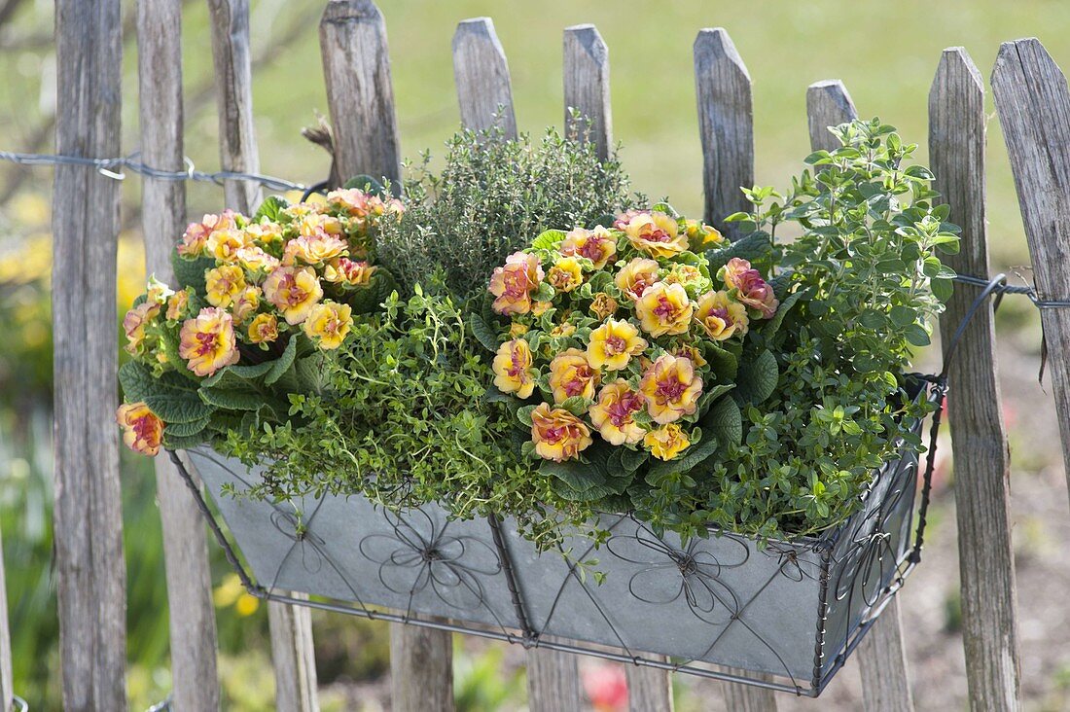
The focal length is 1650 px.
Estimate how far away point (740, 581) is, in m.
1.21
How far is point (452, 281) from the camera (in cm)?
129.4
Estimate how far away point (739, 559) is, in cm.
119.7
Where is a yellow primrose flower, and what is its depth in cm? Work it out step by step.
Pixel: (207, 341)
Endpoints: (201, 374), (215, 306)
Apparent span = sqrt((215 - 201)^2 + (374 - 306)^2) = 69 px
Physical span: about 5.3 cm
Depth = focal length * physical span / apparent span = 1650 * 5.3 / 69 = 126.7 cm
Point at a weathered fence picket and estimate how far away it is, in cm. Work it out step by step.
Pixel: (977, 395)
Endpoints: (955, 47), (998, 705)
Apparent span = sqrt((998 - 955)^2 + (705 - 47)^2) = 659 px
Physical span: about 53.7 cm
Depth = focal length * physical span / apparent span = 1650 * 53.7 / 659 = 134.5 cm
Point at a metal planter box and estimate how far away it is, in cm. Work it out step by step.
Pixel: (567, 607)
Endpoints: (225, 549), (883, 602)
Apparent span = sqrt((883 - 225)^2 + (602 - 549)^2) = 660 px
Physical span: about 51.6 cm
Depth = focal length * physical span / apparent span = 1650 * 51.6 / 660 = 129.0 cm
